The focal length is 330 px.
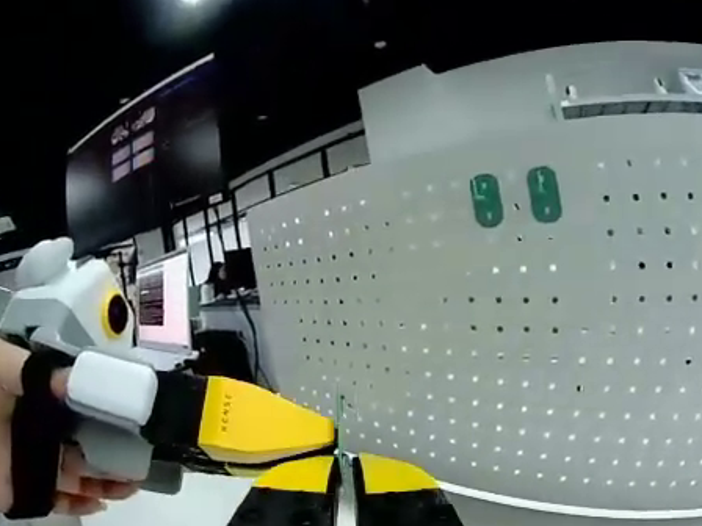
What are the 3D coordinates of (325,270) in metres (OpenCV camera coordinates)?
(-0.030, 0.008, 0.392)

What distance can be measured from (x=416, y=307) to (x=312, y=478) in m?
0.251

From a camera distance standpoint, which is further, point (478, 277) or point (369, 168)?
point (369, 168)

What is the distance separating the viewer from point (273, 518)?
5.9 cm

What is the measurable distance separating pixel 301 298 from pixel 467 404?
244mm

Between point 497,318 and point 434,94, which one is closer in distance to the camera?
point 497,318

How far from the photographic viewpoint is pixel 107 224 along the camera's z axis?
670 mm

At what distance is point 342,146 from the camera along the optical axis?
4070 mm

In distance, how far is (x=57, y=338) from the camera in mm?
97

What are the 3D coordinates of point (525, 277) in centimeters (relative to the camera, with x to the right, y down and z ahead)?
(14.4, 0.9, 24.7)

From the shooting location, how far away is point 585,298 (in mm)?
215

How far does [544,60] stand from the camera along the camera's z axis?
2.039 m

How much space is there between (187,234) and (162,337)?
5520mm

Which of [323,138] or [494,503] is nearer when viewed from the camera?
[494,503]

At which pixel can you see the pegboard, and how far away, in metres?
(572,338), 0.223 metres

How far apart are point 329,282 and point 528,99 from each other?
2.728m

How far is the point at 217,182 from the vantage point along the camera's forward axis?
58.7cm

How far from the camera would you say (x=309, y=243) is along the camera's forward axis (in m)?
0.402
